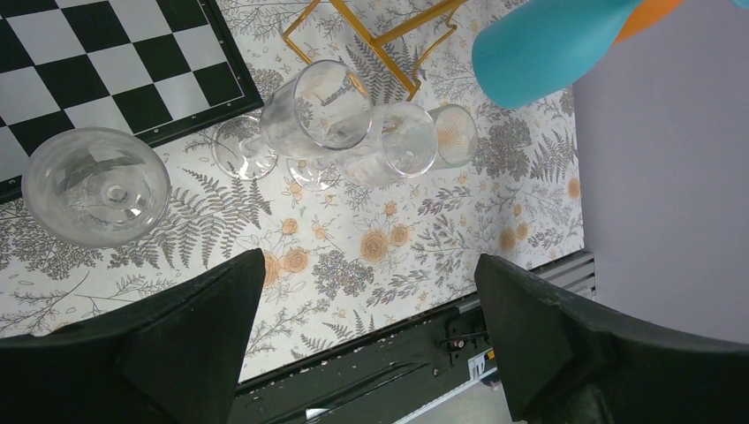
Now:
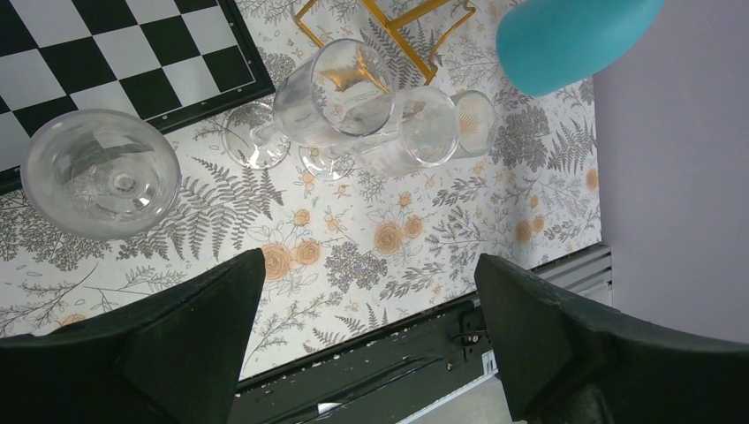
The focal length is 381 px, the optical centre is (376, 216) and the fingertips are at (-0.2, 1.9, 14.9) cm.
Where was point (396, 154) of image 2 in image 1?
[377, 166]
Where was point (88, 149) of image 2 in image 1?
[83, 163]
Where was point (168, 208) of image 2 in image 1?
[158, 218]
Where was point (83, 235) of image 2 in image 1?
[77, 244]
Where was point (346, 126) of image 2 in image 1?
[329, 140]
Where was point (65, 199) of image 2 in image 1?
[60, 210]
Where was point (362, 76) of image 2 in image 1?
[346, 91]
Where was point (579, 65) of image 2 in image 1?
[547, 82]
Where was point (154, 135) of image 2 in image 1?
[144, 149]
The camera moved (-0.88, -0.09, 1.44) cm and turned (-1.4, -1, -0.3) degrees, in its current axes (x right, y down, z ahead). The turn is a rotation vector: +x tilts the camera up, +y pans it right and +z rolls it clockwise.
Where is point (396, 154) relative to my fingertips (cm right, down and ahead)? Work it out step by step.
Same point in image 1: (377, 166)
Lens distortion: small
With the camera's turn undone = (377, 166) rotated by (1.4, 1, 0.3) degrees = (384, 157)
Parallax in x = 384 - 396 = -12 px
Pixels from centre = 384 - 376 = 8 px
Depth = (focal length × move right - pixels from centre × move ahead) / parallax = (381 × (-0.88) - 8 × 1.44) / (-12) = (-335.28 - 11.52) / (-12) = -346.8 / (-12) = 28.9 cm
Right of the camera = (x - centre x) × depth / focal length = (396 - 376) × 28.9 / 381 = 1.5 cm
Down from the camera = (y - centre y) × depth / focal length = (154 - 216) × 28.9 / 381 = -4.7 cm
Offset = (right, down, depth) - fingertips = (1.5, -4.7, 28.9) - (-0.2, 1.9, 14.9) = (1.7, -6.6, 14.0) cm
Between the fingers? no
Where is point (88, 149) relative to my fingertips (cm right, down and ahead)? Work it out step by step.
Same point in image 1: (83, 163)
Lens distortion: small
With the camera's turn undone = (83, 163) rotated by (1.4, 1, 0.3) degrees = (93, 153)
Parallax in x = 93 - 88 = 5 px, too small to triangulate
Estimated depth ≈ 15.2 cm
Right of the camera = (x - centre x) × depth / focal length = (88 - 376) × 15.2 / 381 = -11.5 cm
Down from the camera = (y - centre y) × depth / focal length = (149 - 216) × 15.2 / 381 = -2.7 cm
Offset = (right, down, depth) - fingertips = (-11.5, -2.7, 15.2) - (-0.2, 1.9, 14.9) = (-11.3, -4.6, 0.3) cm
Between the fingers? no
